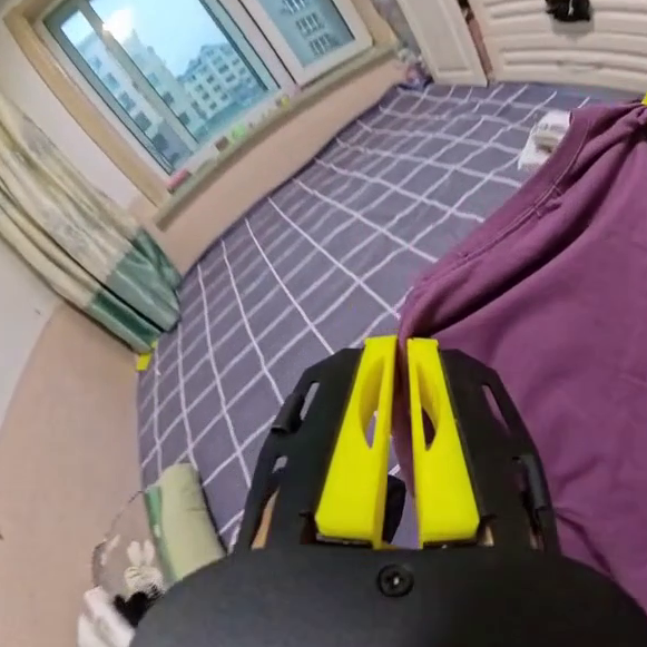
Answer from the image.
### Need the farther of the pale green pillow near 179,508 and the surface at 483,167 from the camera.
the surface at 483,167

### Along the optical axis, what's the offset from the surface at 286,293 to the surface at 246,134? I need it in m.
0.443 m

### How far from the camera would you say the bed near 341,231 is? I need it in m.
1.160 m

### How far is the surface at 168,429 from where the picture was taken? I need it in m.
1.128 m

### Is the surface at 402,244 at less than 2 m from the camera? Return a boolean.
true

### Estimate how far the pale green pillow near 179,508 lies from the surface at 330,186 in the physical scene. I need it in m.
1.411 m

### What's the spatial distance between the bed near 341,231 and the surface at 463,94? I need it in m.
1.130 m

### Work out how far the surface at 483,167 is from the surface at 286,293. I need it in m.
0.831 m

